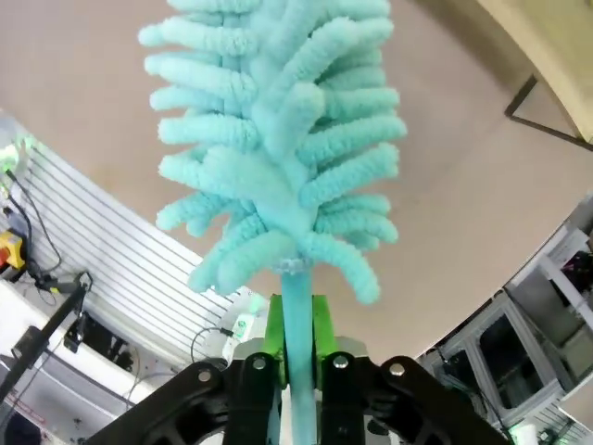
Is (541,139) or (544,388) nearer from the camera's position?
(541,139)

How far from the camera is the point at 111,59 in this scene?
0.359 meters

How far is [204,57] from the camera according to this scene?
0.285 feet

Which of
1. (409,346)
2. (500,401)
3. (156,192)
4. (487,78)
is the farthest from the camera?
(500,401)

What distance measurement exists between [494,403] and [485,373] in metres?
0.188

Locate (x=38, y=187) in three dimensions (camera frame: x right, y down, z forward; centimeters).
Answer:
(-60.6, -10.1, 61.7)

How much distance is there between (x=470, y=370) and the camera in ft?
4.779

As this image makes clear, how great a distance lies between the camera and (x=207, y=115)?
0.309ft

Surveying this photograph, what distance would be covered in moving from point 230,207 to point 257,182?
0.019 metres

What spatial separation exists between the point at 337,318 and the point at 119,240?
488mm

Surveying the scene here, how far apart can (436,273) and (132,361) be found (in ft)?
2.569

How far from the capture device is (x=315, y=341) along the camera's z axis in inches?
4.41

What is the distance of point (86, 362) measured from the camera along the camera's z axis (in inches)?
29.04

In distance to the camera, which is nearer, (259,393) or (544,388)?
(259,393)

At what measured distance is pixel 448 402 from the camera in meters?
0.077

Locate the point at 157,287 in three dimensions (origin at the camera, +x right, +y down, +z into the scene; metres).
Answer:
(-0.316, 0.131, 0.712)

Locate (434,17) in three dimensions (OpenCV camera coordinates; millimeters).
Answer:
(162, -249, 309)

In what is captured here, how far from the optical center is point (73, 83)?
0.374 meters

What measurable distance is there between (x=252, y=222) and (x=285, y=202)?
0.043 feet

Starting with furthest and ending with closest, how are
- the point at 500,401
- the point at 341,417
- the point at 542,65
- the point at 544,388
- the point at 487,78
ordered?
the point at 500,401 → the point at 544,388 → the point at 487,78 → the point at 542,65 → the point at 341,417

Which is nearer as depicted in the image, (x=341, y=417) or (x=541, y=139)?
(x=341, y=417)

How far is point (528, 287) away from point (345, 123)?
6.210 feet

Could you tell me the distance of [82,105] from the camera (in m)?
0.389
